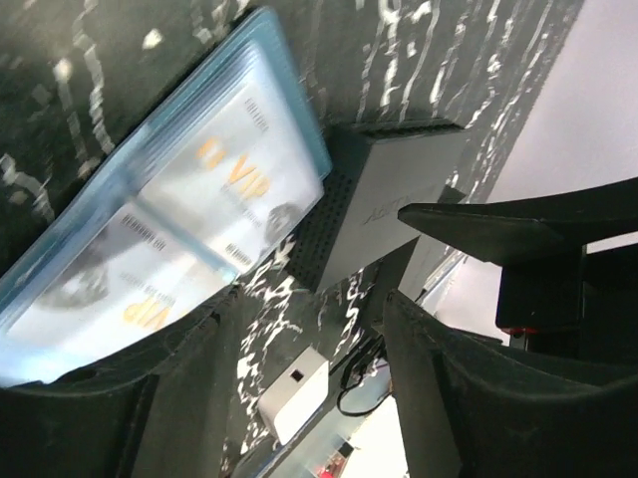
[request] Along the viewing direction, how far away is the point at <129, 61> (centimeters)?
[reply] The point at <129, 61> is at a depth of 12.3 cm.
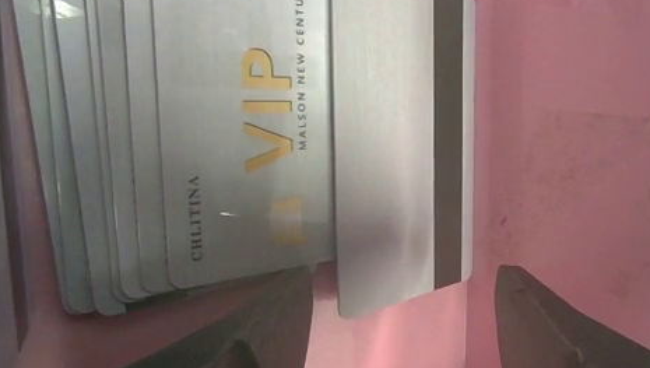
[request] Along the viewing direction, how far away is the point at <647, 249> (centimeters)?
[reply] The point at <647, 249> is at a depth of 13.3 cm.
